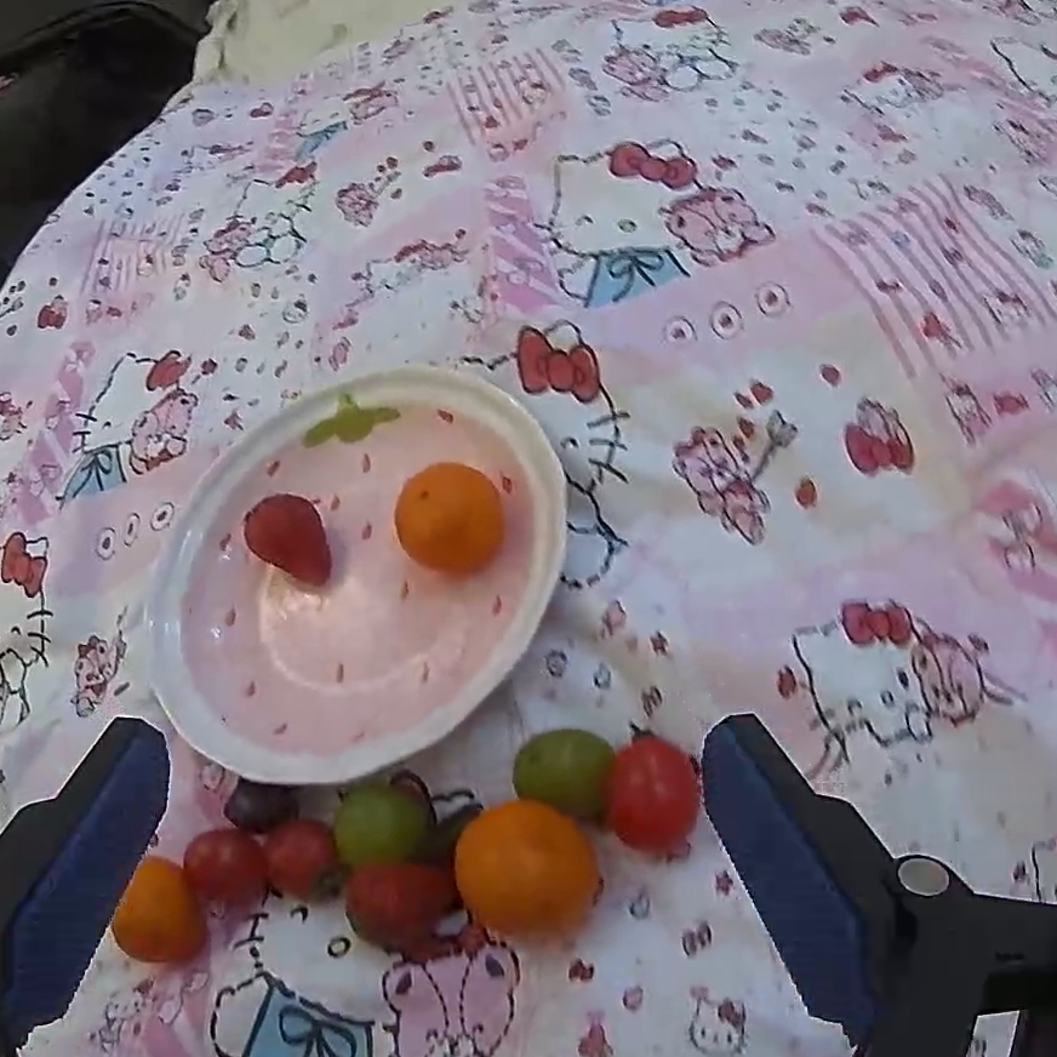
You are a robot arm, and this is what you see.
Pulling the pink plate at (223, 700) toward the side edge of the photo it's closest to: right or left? left
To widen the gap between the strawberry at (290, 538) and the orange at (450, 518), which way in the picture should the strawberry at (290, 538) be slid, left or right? left
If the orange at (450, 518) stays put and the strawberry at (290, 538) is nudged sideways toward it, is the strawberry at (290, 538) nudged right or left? right
